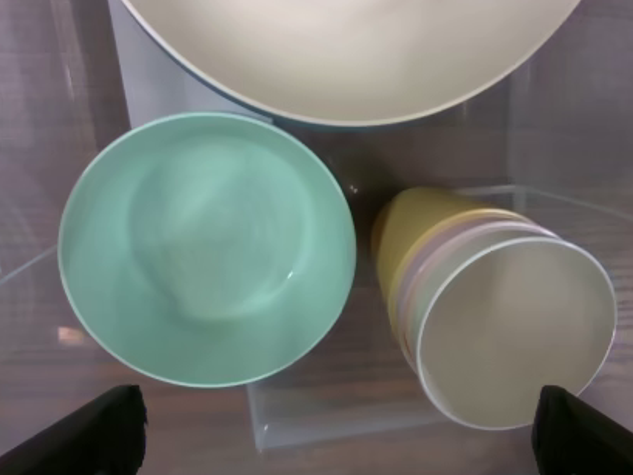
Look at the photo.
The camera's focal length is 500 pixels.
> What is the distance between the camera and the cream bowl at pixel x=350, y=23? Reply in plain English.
Somewhere near 24.5 cm.
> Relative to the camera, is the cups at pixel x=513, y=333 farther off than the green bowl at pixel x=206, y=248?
nope
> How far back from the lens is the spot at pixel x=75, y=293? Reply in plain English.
It's roughly 22.9 cm from the lens.
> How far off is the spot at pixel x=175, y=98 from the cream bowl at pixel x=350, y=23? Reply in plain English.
About 9.4 cm, straight-line.
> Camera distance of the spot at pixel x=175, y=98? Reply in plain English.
25.4 cm.
